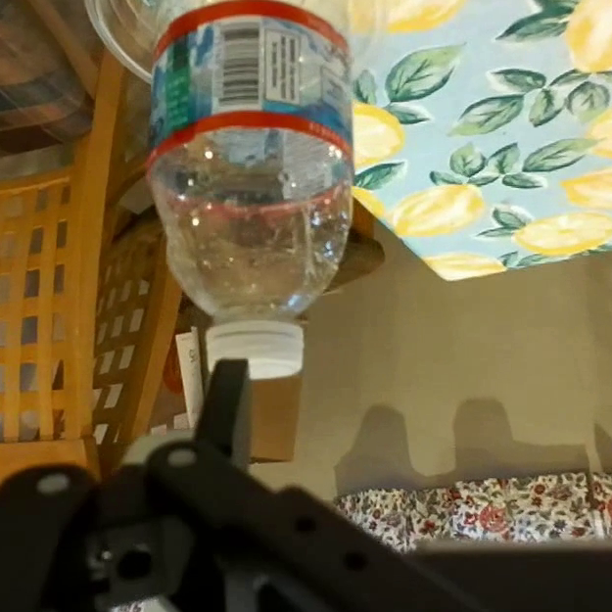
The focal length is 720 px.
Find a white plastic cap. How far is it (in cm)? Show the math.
Position in the image: (257, 340)
Endpoints: (207, 350), (303, 350)
Size in pixels = 303 - 207 = 96 px
Physical size ≈ 2.8 cm
Depth = focal length · physical size / size in pixels = 720 · 2.8 / 96 = 21.0 cm
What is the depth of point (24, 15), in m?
0.84
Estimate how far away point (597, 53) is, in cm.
40.0
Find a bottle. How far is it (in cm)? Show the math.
Position in the image: (249, 164)
Endpoints: (149, 156), (351, 157)
Size in pixels = √((351 - 149)² + (157 - 156)²) = 202 px
Physical size ≈ 6.0 cm
Depth = focal length · physical size / size in pixels = 720 · 6.0 / 202 = 21.4 cm
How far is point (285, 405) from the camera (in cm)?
128.7
